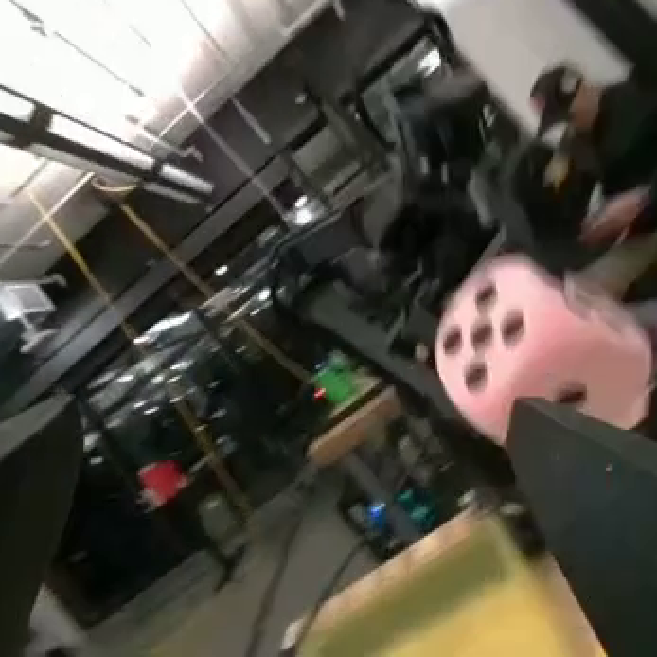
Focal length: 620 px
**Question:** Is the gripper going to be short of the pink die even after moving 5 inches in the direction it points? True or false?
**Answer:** true

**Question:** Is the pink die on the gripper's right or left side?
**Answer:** right

